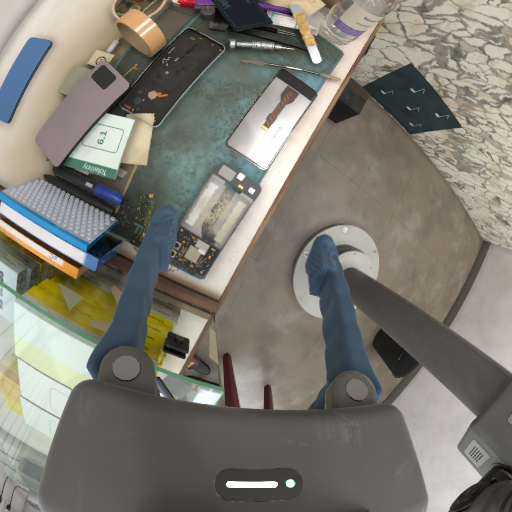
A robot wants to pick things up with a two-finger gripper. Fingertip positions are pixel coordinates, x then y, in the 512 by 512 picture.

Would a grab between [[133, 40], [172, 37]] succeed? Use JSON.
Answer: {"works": false, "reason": "finger_hits_object"}

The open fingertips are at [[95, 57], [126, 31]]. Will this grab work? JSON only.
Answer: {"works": false, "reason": "finger_hits_object"}

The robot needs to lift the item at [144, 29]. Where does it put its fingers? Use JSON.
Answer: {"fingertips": [[121, 48], [159, 15]]}

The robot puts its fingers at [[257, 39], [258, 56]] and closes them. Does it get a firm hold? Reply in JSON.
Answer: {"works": true}

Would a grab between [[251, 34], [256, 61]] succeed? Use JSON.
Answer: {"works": false, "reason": "blocked"}

